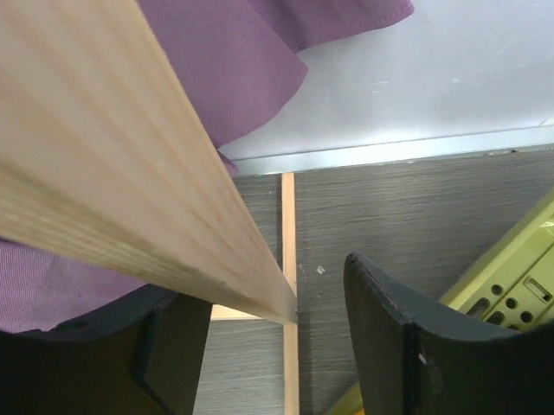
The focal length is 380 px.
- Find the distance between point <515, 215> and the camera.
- 0.367 m
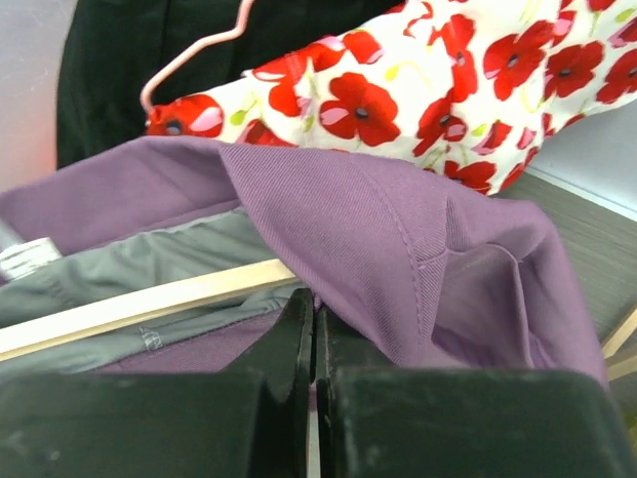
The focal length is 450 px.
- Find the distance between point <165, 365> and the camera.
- 0.161 m
